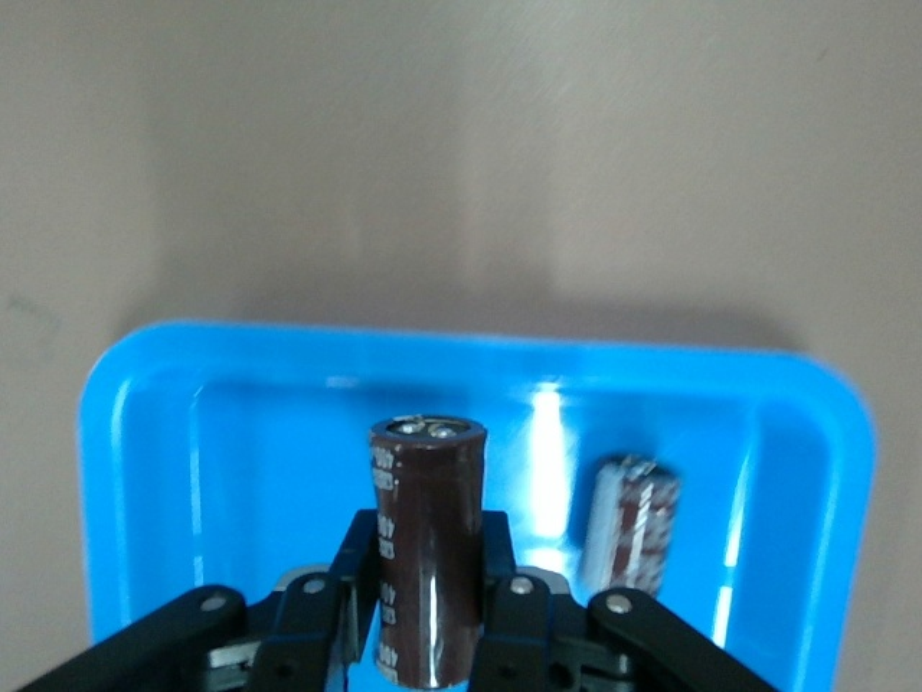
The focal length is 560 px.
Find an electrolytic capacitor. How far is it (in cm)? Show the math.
Position in the image: (428, 541)
Endpoints: (379, 553), (483, 553)
Apparent size = 483 - 379 = 104 px
Actual size ≈ 2.5 cm
Depth = focal length × actual size / apparent size = 560 × 2.5 / 104 = 13.5 cm
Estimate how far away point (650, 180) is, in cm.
19.7
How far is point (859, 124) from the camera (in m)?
0.19
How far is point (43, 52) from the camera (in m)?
0.19
